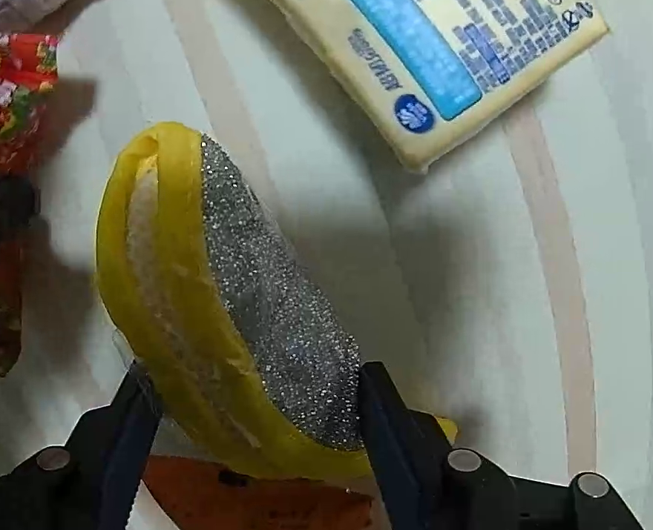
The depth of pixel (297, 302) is 10 centimeters.
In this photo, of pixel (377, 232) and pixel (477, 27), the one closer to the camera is pixel (477, 27).
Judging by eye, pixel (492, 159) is 12 centimeters from the camera.
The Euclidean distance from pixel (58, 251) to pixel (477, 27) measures 15 centimeters.
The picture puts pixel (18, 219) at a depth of 12 centimeters.
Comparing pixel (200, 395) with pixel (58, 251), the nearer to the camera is pixel (200, 395).
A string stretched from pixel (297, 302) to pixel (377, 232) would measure 4 centimeters.
